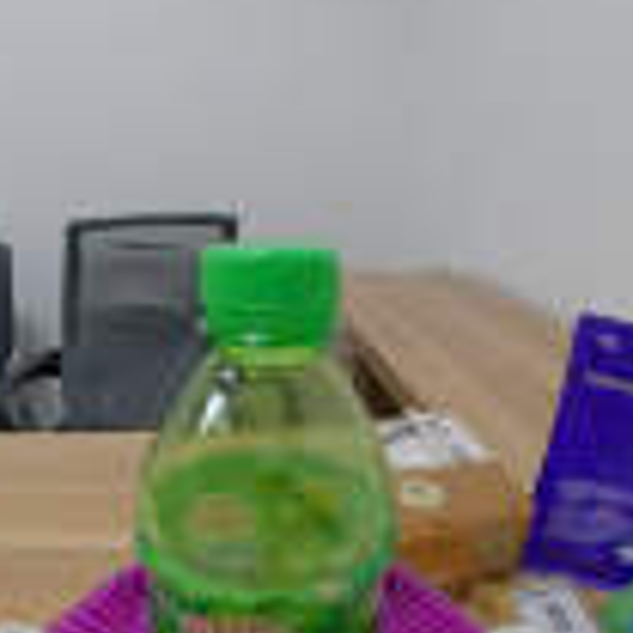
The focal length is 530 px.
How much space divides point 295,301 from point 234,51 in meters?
1.508

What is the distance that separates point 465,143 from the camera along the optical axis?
1.340 meters

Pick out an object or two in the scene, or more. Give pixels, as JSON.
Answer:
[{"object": "upright green-capped clear plastic bottle", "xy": [264, 550]}]

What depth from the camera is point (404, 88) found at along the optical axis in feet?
4.962

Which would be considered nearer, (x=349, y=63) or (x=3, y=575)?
(x=3, y=575)

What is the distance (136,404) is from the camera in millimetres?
942

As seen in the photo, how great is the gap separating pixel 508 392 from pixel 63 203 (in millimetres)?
1278

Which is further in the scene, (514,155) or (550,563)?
(514,155)

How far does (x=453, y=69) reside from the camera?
1.342 m

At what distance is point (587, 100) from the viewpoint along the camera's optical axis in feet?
2.939

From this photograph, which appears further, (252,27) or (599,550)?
(252,27)

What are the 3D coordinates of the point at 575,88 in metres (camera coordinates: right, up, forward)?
(0.542, 0.470, 0.923)

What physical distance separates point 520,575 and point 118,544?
30.1 centimetres

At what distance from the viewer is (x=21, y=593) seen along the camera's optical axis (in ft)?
0.941

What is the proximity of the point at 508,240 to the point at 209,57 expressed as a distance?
94.4 cm

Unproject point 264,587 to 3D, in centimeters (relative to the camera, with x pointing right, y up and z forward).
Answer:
(-0.8, -4.7, 8.4)

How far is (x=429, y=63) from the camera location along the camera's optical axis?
1.466 m

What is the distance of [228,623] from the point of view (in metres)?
0.085
